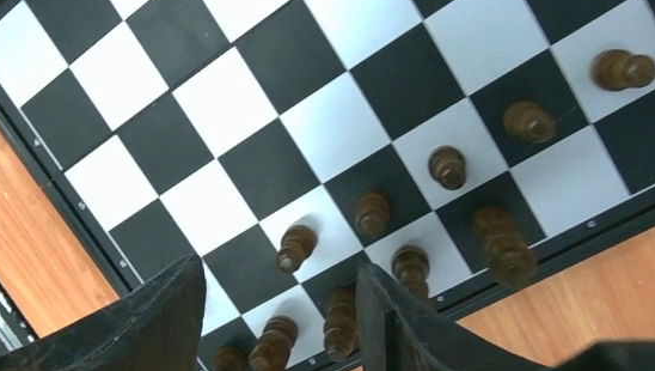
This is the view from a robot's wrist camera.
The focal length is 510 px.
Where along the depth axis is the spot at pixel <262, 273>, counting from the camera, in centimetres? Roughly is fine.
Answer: 25 centimetres
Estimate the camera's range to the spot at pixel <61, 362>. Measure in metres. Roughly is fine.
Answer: 0.07 metres
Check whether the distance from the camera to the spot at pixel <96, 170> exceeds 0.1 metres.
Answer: yep
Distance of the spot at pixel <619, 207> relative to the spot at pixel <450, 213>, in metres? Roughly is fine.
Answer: 0.07 metres
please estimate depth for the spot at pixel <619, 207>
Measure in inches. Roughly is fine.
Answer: 9 inches
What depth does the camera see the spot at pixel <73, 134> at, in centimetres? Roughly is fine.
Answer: 24 centimetres
